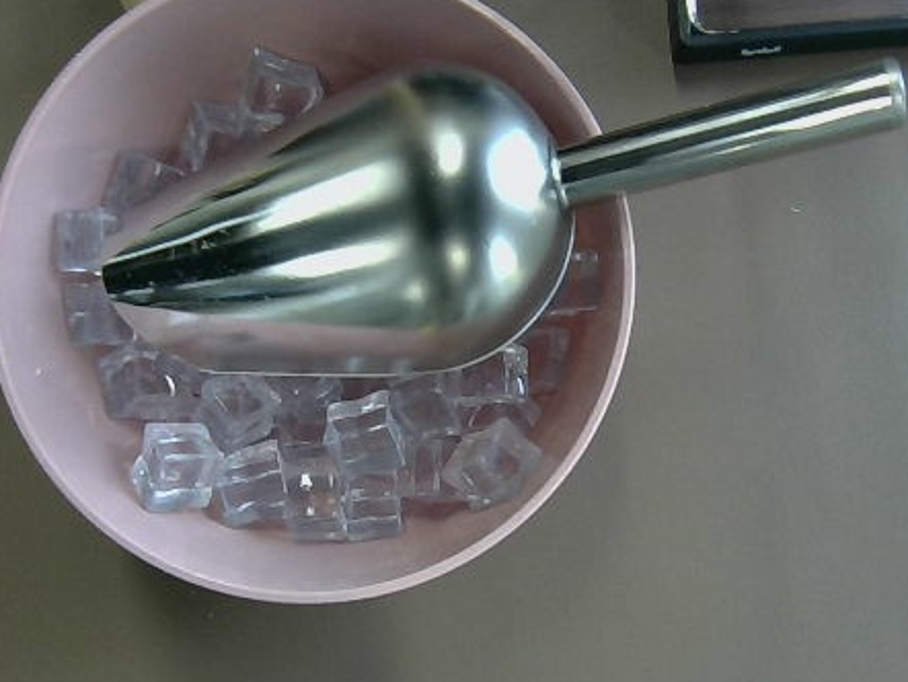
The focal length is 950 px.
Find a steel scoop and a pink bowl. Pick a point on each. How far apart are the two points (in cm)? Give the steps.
Steel scoop: at (393, 237), depth ≈ 27.6 cm
Pink bowl: at (175, 52), depth ≈ 30.9 cm
Offset across the image ≈ 10.0 cm
Depth offset = 30.9 - 27.6 = 3.3 cm
Distance = √(offset across the image² + depth offset²) = √(10.0² + 3.3²) = 10.5 cm
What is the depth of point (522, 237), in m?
0.277
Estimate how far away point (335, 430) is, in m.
0.326
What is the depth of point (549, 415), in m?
0.326
